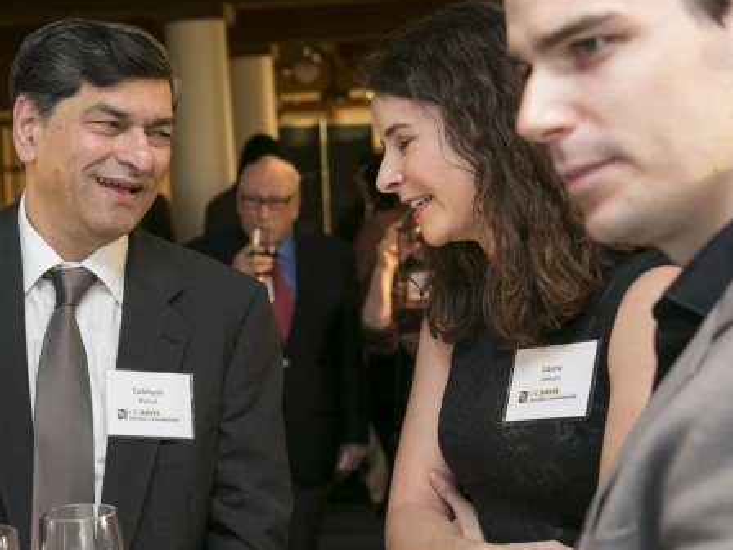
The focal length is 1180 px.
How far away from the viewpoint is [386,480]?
5.94 m

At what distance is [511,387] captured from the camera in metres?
1.82

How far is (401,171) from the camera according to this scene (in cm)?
190

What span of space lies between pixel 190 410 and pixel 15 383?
11.4 inches

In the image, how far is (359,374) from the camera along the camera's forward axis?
4.37m

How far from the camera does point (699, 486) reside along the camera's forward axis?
818 millimetres

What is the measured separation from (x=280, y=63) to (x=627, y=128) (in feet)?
49.7

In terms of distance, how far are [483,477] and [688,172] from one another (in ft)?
3.14

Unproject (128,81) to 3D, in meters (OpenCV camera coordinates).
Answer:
(-0.42, -0.34, 2.04)

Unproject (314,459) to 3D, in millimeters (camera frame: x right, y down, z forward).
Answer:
(-184, 654, 4205)

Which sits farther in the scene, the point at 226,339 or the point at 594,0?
the point at 226,339

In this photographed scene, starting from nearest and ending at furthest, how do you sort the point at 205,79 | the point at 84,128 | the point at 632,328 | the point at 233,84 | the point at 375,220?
the point at 632,328 < the point at 84,128 < the point at 375,220 < the point at 205,79 < the point at 233,84

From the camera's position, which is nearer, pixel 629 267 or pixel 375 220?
pixel 629 267

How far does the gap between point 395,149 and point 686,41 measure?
999 millimetres

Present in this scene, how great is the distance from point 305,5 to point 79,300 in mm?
11073

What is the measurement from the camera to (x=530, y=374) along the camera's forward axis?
5.94 ft

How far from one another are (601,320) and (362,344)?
2800 mm

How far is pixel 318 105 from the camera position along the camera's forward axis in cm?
1784

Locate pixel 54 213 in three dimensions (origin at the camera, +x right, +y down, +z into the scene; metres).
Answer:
(-0.53, -0.11, 2.00)

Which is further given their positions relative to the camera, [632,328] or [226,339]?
[226,339]

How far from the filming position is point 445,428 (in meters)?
1.90

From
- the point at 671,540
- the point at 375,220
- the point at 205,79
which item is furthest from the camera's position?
the point at 205,79

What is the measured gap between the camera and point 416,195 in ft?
6.23
